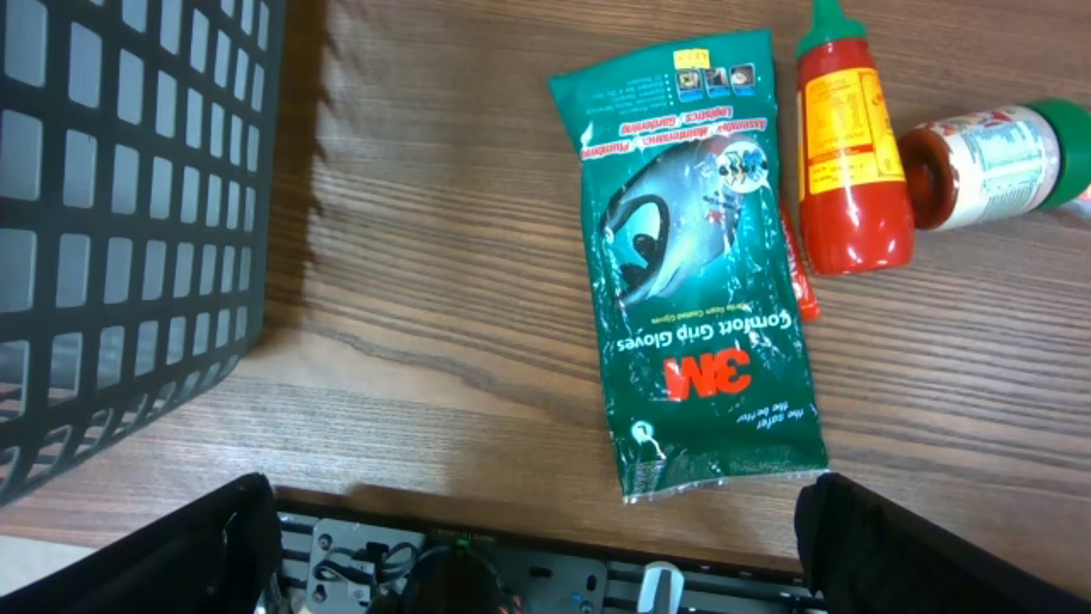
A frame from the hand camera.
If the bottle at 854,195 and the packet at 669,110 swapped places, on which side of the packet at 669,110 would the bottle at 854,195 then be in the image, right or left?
left
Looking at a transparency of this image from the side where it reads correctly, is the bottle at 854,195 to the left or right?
right
